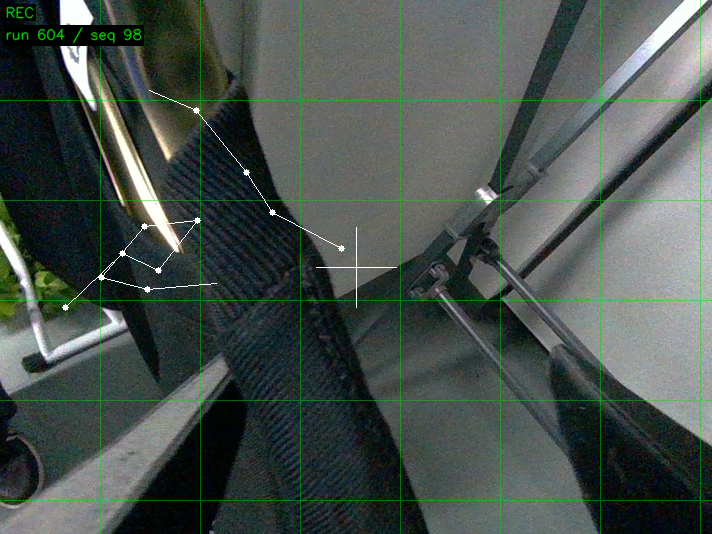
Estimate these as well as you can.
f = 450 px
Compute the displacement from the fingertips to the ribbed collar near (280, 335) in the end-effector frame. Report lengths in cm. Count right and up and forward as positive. (-2.2, 2.4, -2.4)
